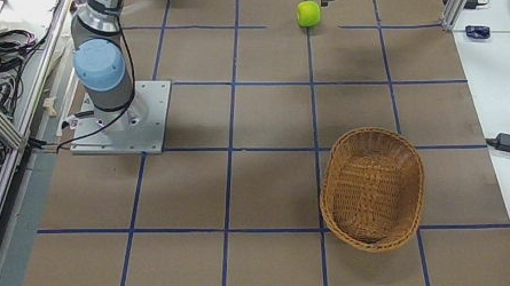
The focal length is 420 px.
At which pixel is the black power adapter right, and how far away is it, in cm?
(505, 142), 125.3 cm
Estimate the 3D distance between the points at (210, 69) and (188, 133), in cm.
24.8
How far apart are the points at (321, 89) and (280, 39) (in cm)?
25.2
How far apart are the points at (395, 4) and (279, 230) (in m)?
0.939
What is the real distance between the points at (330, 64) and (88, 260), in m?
0.894
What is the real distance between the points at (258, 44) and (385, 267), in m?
0.811
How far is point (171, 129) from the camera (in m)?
1.218
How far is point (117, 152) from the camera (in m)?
1.176
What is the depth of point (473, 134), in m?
1.200
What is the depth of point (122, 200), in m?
1.108
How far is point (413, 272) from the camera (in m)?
1.005
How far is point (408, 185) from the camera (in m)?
1.074
